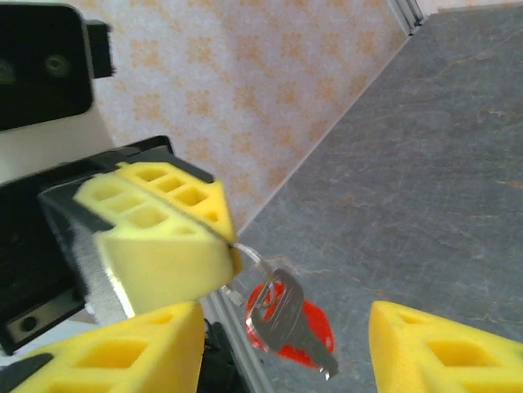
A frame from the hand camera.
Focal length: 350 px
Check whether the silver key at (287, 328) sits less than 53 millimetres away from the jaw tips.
yes
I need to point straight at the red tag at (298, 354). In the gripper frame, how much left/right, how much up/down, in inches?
right: 0.2 inches / down: 1.5 inches
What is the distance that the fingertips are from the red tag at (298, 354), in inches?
1.6 inches
